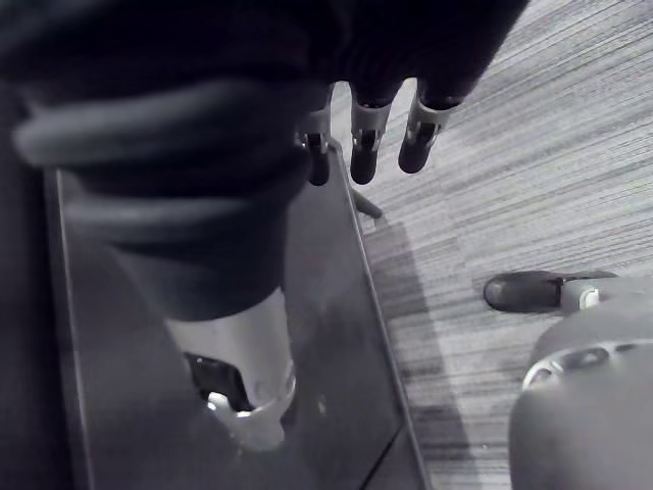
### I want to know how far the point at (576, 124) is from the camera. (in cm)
roughly 49.1 cm

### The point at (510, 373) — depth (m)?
roughly 0.509 m

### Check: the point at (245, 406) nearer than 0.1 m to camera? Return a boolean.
true

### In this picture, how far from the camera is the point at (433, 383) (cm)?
roughly 57.5 cm

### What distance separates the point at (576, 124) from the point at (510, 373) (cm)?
roughly 42.1 cm

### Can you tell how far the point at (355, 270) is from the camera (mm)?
roughly 387 mm

